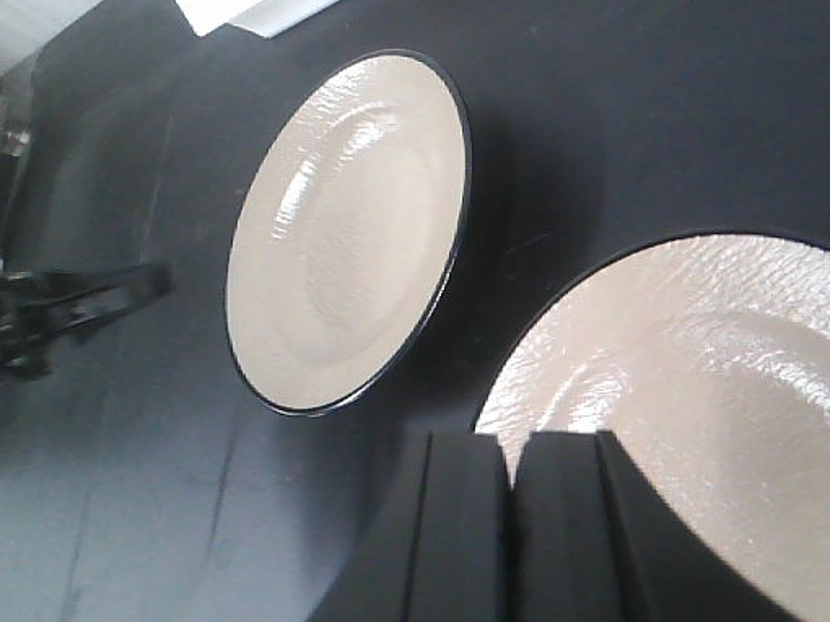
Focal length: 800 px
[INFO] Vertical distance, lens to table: 314 millimetres
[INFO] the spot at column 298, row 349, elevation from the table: 51 millimetres
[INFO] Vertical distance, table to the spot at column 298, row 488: 0 millimetres
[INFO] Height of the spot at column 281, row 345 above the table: 53 millimetres
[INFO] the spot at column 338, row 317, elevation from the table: 43 millimetres
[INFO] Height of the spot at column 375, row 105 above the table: 56 millimetres
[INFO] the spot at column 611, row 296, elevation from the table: 44 millimetres
